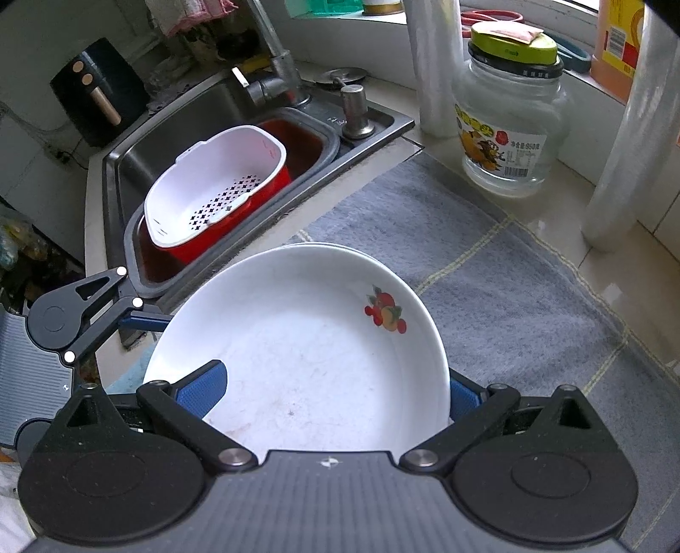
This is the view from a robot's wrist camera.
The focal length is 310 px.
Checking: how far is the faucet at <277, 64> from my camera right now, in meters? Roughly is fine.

0.38 meters

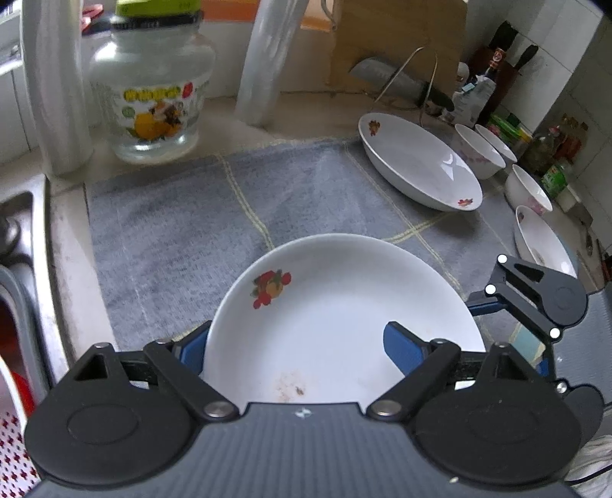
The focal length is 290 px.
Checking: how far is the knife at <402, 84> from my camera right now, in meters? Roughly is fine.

0.36 meters

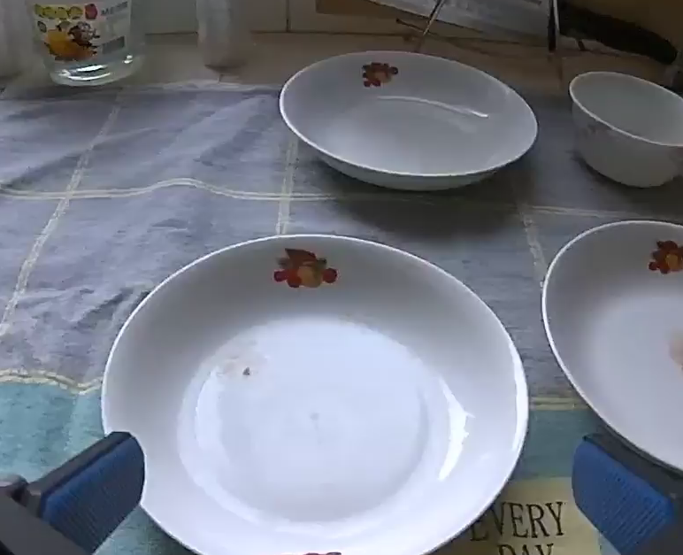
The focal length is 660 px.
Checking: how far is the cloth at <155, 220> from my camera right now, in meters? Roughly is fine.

0.38 meters

